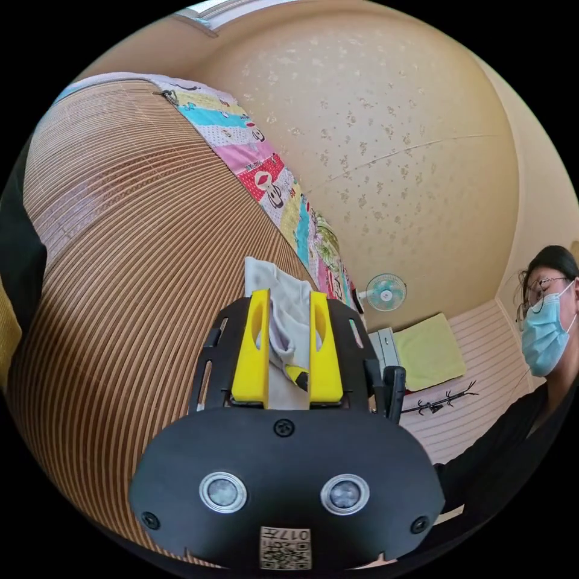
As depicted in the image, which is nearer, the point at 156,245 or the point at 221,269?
the point at 156,245

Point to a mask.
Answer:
(543,326)

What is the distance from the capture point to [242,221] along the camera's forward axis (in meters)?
0.379

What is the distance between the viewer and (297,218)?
81.1cm

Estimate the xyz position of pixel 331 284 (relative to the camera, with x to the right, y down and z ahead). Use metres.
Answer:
(0.227, -0.060, 0.982)

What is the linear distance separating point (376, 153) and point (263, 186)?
939 mm

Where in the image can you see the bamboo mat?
(133, 240)

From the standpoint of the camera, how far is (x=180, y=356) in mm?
169

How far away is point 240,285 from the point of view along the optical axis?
1.018 feet

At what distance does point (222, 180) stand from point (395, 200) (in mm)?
1317

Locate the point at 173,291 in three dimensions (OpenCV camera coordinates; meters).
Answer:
(-0.156, -0.005, 0.190)

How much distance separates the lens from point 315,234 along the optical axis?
1.068 meters

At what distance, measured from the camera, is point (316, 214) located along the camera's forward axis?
121.1 centimetres

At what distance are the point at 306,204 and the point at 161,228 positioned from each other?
3.604 feet

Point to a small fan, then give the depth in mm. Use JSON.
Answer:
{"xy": [386, 293], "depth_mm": 1408}

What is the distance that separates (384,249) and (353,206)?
538 millimetres

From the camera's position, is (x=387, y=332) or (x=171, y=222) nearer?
(x=171, y=222)

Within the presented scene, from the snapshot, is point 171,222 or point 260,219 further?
point 260,219

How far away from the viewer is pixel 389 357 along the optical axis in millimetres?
2051

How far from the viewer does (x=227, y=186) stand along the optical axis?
366 mm
